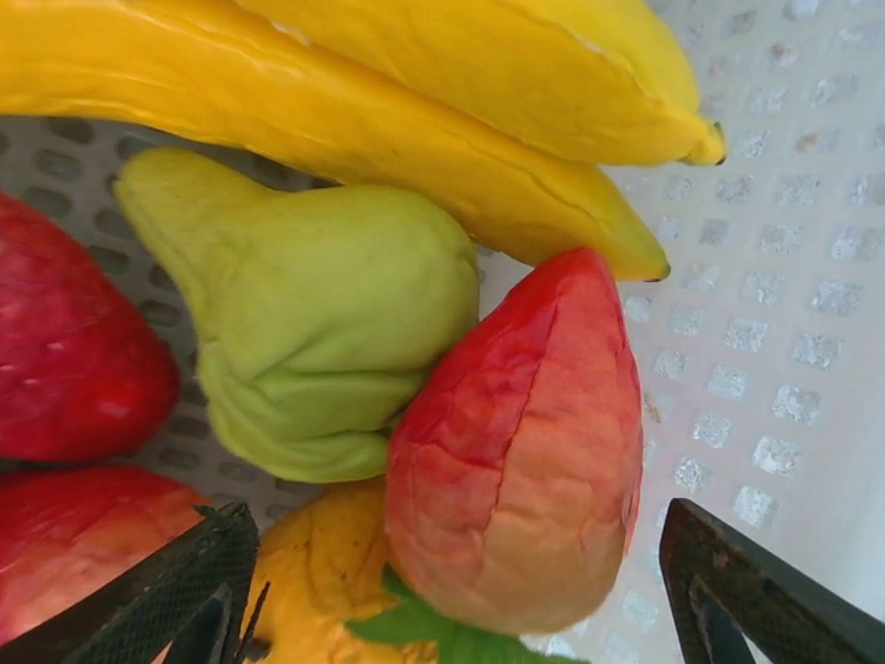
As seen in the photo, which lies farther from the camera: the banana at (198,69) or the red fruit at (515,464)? the banana
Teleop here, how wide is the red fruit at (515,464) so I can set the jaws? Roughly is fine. 4 centimeters
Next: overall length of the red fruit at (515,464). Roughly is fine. 6 centimeters
